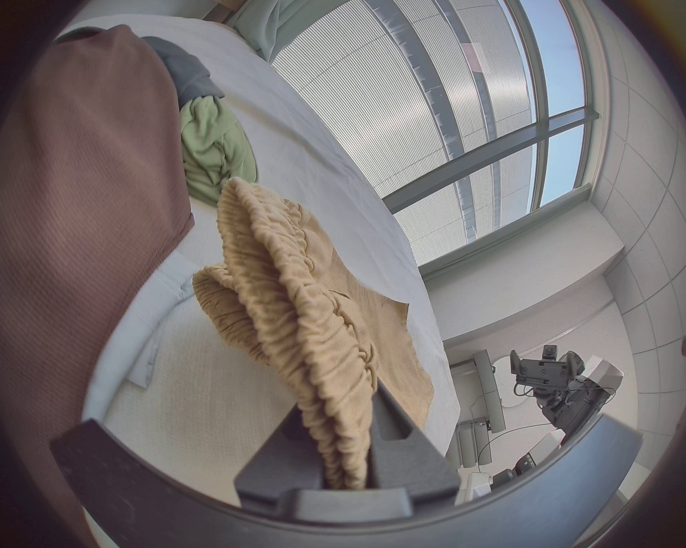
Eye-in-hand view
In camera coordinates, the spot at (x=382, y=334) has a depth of 297 millimeters.
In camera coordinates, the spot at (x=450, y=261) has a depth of 1888 millimeters.
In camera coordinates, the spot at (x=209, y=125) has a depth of 119 millimeters.
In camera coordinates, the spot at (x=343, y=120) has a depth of 898 millimeters.
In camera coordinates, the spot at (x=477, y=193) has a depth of 1369 millimeters.
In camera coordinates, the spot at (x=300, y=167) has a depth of 323 millimeters.
